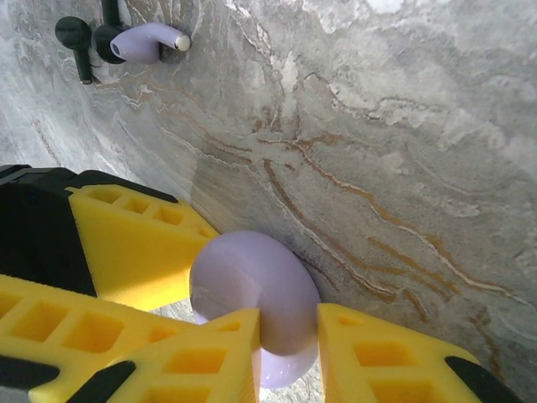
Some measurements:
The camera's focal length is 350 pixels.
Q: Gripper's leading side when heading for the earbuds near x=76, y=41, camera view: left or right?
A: Left
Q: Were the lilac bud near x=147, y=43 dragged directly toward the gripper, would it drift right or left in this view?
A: Right
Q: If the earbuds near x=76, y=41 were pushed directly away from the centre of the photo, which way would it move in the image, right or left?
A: Left
